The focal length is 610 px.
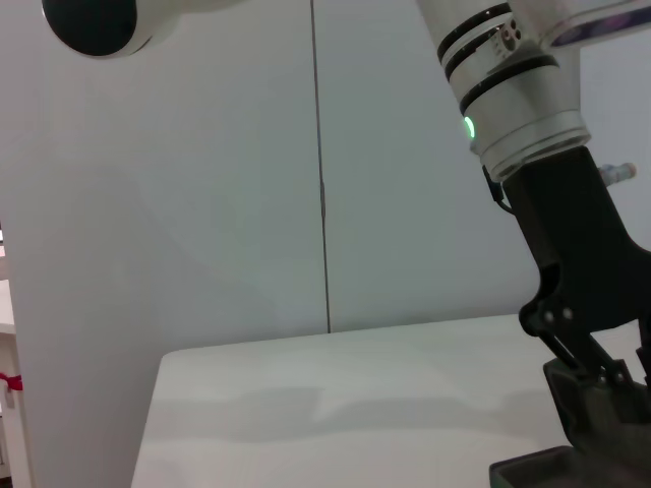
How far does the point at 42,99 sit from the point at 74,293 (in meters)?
0.24

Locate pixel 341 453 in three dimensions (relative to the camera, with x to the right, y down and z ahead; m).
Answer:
(0.007, 0.172, 0.512)

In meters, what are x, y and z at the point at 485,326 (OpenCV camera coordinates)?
(0.214, 0.113, 0.863)

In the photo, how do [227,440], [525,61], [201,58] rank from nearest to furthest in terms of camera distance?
[525,61]
[227,440]
[201,58]

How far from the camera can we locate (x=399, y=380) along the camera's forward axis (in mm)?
671

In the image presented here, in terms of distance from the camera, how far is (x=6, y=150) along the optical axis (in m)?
0.76

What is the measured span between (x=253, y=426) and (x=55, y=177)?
0.42m

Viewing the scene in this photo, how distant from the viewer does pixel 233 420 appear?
1.916ft

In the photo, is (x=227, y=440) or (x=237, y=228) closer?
(x=227, y=440)

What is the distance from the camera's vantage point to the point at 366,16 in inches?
32.33

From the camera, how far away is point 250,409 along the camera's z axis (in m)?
0.61

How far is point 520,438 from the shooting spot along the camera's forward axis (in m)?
0.53

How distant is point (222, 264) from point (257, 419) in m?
0.30

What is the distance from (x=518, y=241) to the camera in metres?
0.92

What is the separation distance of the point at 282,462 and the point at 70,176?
1.560 feet

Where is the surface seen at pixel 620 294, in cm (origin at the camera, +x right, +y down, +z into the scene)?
(17.7, 3.0, 38.2)

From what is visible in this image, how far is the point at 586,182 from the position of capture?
382mm

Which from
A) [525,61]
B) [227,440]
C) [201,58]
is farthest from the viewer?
[201,58]

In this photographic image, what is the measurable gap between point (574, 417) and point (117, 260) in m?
0.60

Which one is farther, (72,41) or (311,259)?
(311,259)

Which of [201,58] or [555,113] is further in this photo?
[201,58]

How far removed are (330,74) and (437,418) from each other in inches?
18.65

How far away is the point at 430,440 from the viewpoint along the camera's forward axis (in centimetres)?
52.9
